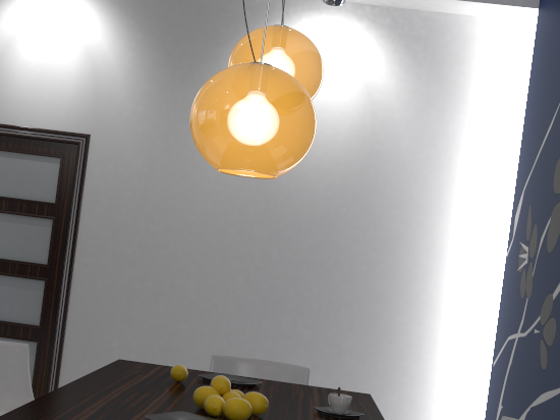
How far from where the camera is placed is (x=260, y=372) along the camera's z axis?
4538 mm

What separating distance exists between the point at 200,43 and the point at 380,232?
186 centimetres

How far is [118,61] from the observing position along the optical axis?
6531 millimetres

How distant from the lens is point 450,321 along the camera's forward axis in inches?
250

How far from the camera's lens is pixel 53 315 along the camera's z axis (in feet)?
21.1

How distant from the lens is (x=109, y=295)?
21.1ft

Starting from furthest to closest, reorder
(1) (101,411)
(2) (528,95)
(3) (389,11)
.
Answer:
(3) (389,11) → (2) (528,95) → (1) (101,411)

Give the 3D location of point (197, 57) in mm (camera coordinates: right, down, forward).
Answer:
(-596, -1085, 6521)

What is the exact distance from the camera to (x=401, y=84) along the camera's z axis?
6472 millimetres

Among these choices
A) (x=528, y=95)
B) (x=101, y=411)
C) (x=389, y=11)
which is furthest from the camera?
(x=389, y=11)

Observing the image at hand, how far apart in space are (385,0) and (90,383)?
13.4 ft

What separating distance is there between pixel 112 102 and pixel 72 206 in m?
0.80

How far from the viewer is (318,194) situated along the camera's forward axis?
253 inches

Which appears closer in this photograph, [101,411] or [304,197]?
[101,411]

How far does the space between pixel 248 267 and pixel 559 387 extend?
2.55m

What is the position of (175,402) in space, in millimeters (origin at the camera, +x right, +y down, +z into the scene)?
(-352, 647, 2999)

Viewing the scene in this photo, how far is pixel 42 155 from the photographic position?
6.51 meters

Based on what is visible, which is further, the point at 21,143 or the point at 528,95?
the point at 21,143

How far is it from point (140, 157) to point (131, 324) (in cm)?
120

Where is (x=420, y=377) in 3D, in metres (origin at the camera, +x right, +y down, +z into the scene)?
(0.98, 1.18, 6.33)

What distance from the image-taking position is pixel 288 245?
21.0 feet

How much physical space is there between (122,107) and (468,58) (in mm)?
2467

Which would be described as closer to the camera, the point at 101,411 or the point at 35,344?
the point at 101,411
